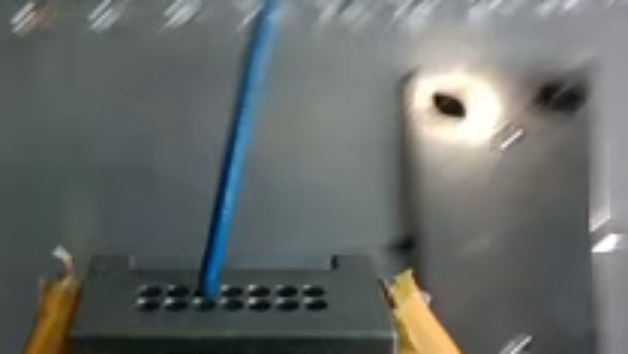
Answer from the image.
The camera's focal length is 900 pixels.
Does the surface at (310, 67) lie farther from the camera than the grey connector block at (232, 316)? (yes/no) yes
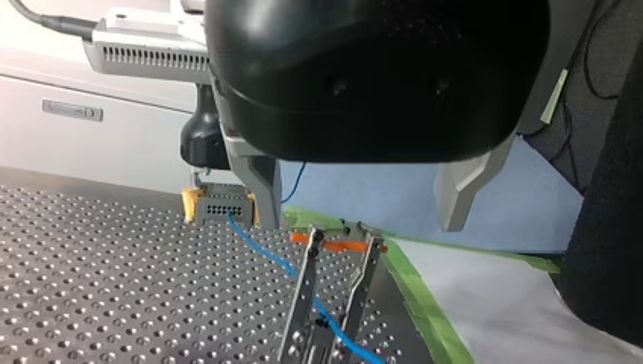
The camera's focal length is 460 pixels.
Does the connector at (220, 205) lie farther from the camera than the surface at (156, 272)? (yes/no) no
